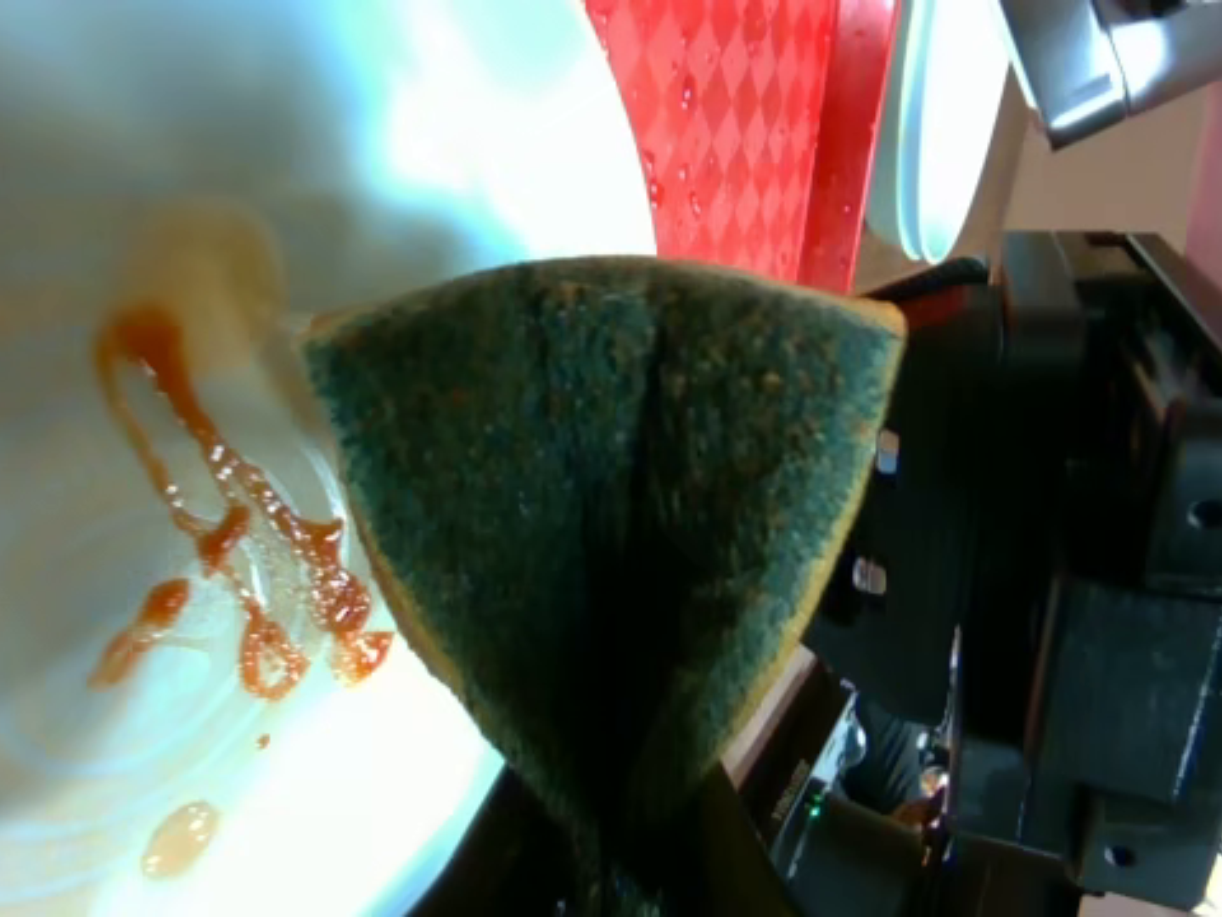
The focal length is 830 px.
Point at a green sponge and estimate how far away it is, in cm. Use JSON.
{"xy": [607, 411], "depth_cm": 6.6}
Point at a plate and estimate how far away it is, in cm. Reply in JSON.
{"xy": [375, 143], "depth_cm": 11.0}
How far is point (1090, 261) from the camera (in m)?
0.118
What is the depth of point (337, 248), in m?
0.110
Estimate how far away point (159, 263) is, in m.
0.090
